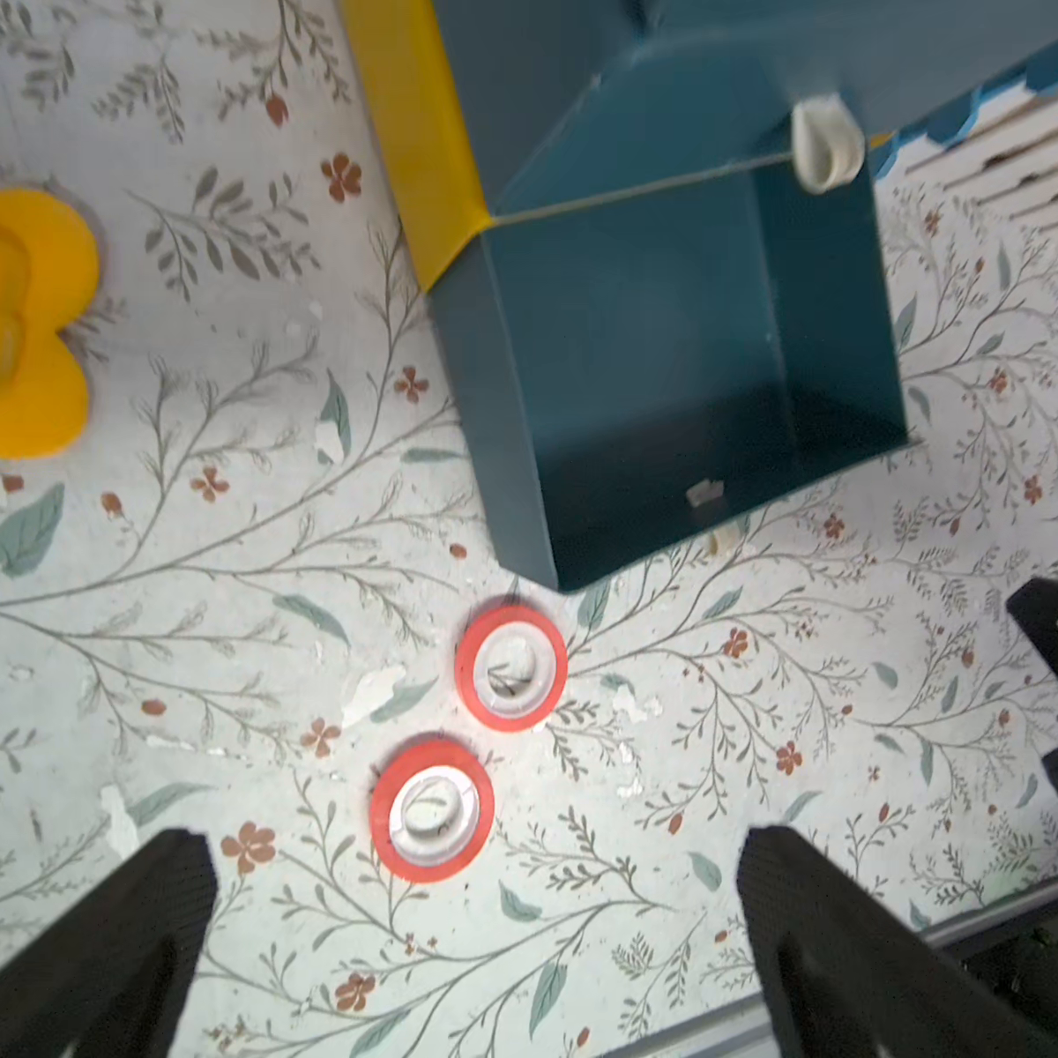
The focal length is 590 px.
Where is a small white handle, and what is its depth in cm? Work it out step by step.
Pixel: (829, 145)
Edge pixels: (792, 154), (859, 129)
Span in the image = sqrt((859 - 792)^2 + (154 - 129)^2) = 72 px
True span ≈ 1.9 cm
Distance = focal length * true span / span in the image = 590 * 1.9 / 72 = 15.6 cm
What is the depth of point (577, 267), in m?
0.27
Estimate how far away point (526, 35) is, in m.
0.13
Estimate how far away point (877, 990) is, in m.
0.06
